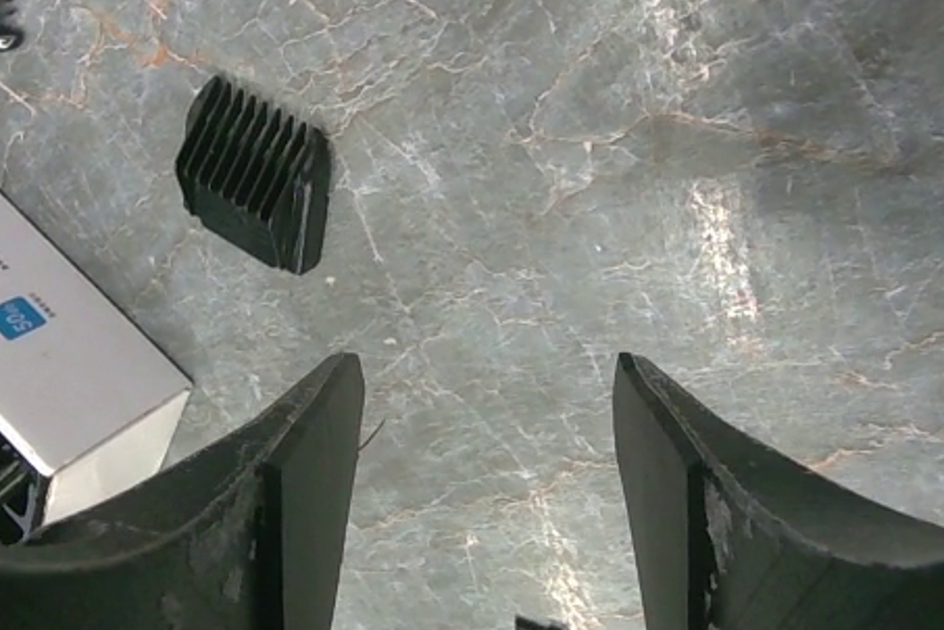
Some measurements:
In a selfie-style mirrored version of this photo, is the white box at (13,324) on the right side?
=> yes
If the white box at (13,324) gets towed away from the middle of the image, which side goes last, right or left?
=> right
